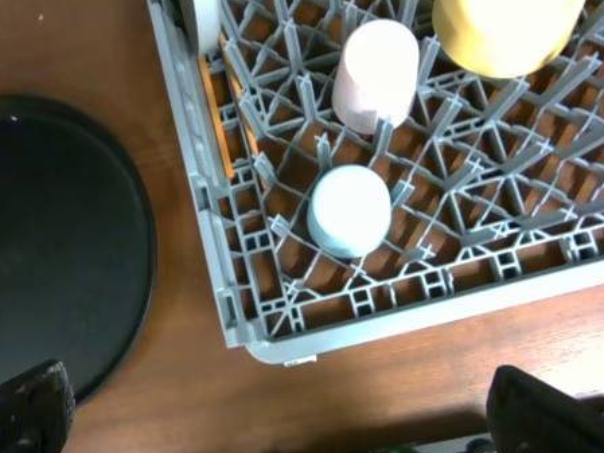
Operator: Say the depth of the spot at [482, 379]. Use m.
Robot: approximately 0.410 m
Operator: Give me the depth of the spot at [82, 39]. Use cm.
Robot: approximately 48.9 cm
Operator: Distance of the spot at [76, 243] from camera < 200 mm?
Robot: no
